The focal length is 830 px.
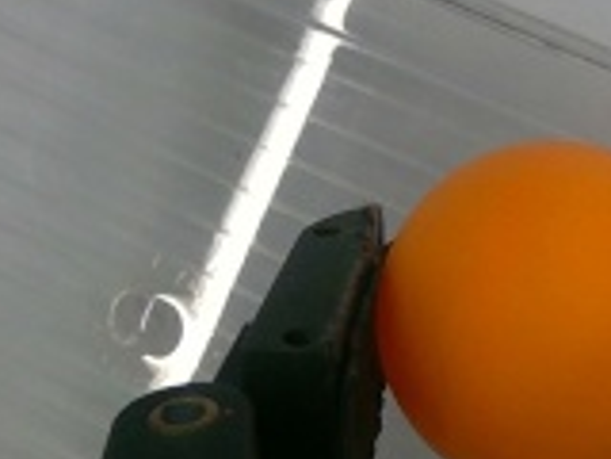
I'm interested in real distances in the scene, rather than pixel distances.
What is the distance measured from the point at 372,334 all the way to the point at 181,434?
0.028 meters

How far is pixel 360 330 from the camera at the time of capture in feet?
0.261

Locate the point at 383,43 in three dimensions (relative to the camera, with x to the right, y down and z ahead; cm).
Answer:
(1.8, -4.1, 18.5)

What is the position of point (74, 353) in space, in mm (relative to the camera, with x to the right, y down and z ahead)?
(-53, 29, 210)

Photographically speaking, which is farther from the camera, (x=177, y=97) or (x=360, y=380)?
(x=177, y=97)

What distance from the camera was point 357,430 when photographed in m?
0.074

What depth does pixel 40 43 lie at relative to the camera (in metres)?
0.210

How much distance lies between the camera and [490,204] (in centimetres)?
8.0

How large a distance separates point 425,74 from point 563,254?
0.115m

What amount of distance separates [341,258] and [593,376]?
1.09 inches

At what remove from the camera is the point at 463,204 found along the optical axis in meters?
0.082

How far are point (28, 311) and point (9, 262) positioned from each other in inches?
0.50

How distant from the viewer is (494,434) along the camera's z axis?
2.97 inches

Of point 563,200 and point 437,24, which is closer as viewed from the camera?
point 563,200

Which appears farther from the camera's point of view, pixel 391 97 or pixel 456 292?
pixel 391 97

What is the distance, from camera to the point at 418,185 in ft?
0.599

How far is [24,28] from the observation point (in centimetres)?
21.2

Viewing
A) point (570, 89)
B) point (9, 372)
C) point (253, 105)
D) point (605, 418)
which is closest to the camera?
point (605, 418)

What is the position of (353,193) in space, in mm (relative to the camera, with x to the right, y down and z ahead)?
(11, -8, 187)

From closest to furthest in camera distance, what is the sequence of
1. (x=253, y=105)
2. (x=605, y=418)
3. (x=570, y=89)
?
(x=605, y=418) < (x=570, y=89) < (x=253, y=105)

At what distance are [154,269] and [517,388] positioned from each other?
14.0 cm

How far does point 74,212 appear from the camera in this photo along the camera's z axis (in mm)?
209

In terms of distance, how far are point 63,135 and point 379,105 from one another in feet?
0.250
